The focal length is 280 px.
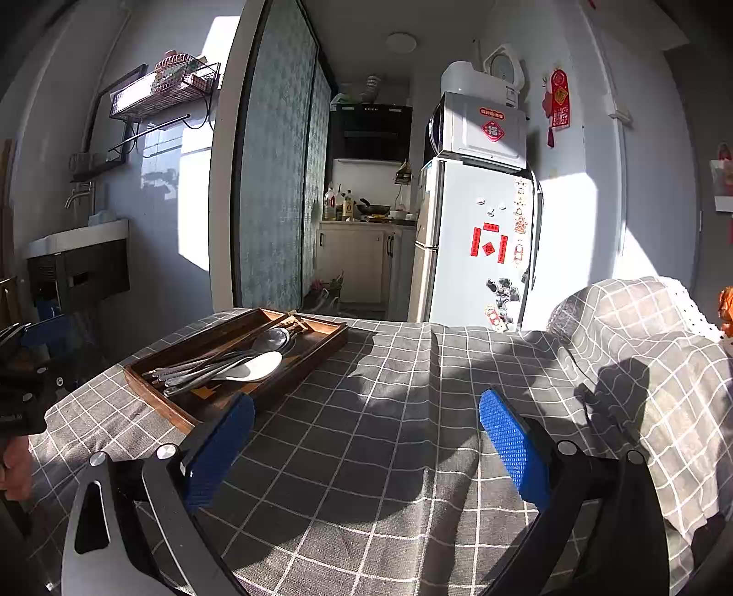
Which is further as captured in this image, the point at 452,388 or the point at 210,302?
the point at 210,302

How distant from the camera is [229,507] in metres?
0.145

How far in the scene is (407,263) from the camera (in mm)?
1275

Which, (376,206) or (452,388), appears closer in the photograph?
(452,388)

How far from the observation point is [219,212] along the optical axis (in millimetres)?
722

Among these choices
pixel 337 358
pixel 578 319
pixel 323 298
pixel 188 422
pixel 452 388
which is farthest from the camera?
pixel 323 298

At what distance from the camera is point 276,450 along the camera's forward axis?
0.210m

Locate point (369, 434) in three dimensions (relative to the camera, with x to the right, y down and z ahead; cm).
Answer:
(0.4, 11.4, 23.9)

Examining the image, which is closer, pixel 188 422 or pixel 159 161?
pixel 188 422

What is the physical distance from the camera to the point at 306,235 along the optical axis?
74.77 inches

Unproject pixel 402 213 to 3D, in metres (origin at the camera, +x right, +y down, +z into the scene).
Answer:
(0.291, -0.747, 2.102)

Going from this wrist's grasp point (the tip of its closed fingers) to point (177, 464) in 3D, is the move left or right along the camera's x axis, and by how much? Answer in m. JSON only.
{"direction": "left", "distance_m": 0.054}

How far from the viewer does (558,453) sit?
0.197 feet

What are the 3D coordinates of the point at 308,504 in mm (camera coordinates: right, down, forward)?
(-40, 138, 161)

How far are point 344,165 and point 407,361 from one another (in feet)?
8.208

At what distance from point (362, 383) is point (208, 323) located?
322 mm

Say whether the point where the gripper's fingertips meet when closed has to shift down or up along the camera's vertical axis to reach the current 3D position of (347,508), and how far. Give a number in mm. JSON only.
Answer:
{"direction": "down", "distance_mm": 102}

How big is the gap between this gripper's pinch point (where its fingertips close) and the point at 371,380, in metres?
0.207

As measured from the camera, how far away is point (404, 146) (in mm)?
2260

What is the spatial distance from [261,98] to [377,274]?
158.0 centimetres

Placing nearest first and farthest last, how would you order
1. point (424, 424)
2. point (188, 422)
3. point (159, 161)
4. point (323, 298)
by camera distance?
point (188, 422) < point (424, 424) < point (159, 161) < point (323, 298)

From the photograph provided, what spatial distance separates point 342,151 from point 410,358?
8.236 ft

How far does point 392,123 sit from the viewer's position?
2079 mm

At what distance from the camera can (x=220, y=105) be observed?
0.570 m

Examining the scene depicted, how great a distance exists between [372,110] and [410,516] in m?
2.628

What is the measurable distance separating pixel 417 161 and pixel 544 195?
146.4 cm

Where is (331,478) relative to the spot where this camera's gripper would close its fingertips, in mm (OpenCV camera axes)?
(-27, 93, 58)
